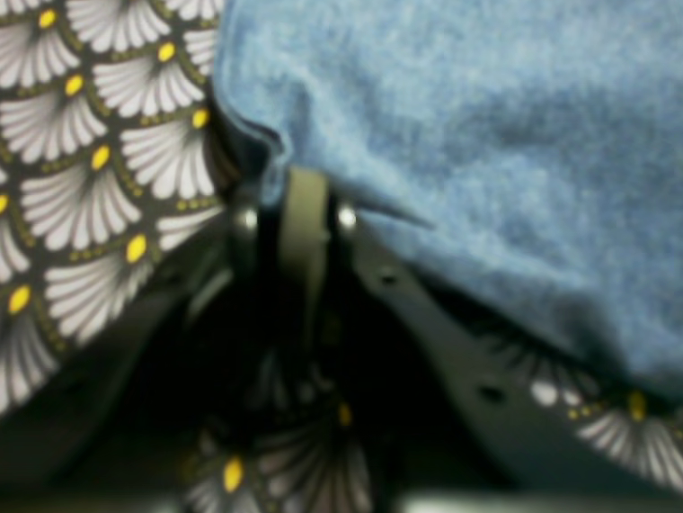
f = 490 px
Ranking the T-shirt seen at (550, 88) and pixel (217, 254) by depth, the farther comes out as the T-shirt seen at (550, 88).
